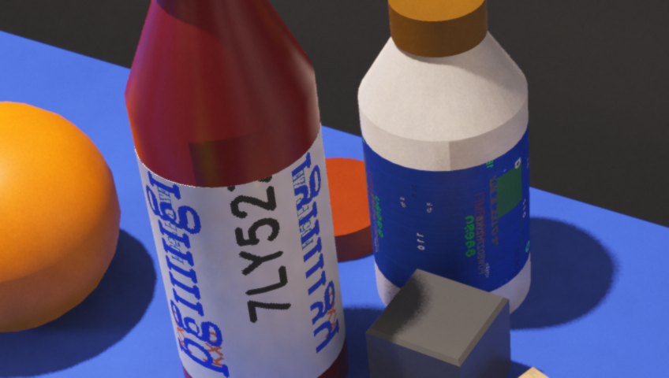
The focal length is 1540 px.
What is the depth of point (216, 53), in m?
0.41
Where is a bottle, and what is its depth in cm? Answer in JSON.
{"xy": [446, 152], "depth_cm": 47.2}
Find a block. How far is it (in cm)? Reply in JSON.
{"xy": [440, 332], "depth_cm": 47.3}
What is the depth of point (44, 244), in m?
0.50
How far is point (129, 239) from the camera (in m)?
0.57
